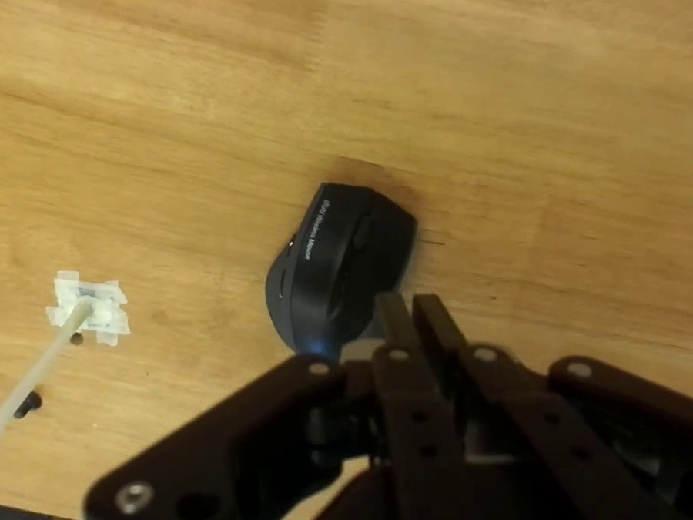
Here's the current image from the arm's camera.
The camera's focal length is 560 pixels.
Tell me the distance between the camera and the mouse seen at x=343, y=265.
[a] 0.156 m
[b] 0.091 m
[c] 0.268 m
Answer: c
If I drew a straight line from the spot at pixel x=14, y=173 to the mouse seen at x=343, y=265, how long would it be?
[a] 0.083 m
[b] 0.178 m
[c] 0.382 m
Answer: b
Let me know the depth of the spot at pixel x=14, y=173.
[a] 0.587 m
[b] 1.218 m
[c] 0.283 m
Answer: c
Length of the straight line joining the spot at pixel x=94, y=109 and the spot at pixel x=276, y=280?
[a] 0.063 m
[b] 0.016 m
[c] 0.032 m
[d] 0.124 m
Answer: d
At what distance from the camera does the spot at pixel x=659, y=115 appear?
[a] 0.276 m
[b] 0.083 m
[c] 0.124 m
[d] 0.185 m
Answer: a
Distance of the spot at pixel x=65, y=75 from camera < 0.11 m?
[a] Yes
[b] No
Answer: b
What distance is the spot at pixel x=94, y=109 from the camera at?
[a] 0.076 m
[b] 0.143 m
[c] 0.271 m
Answer: c
If I'm looking through this camera, how far away is the spot at pixel x=276, y=280?
[a] 0.474 m
[b] 0.781 m
[c] 0.287 m
[d] 0.174 m
Answer: c
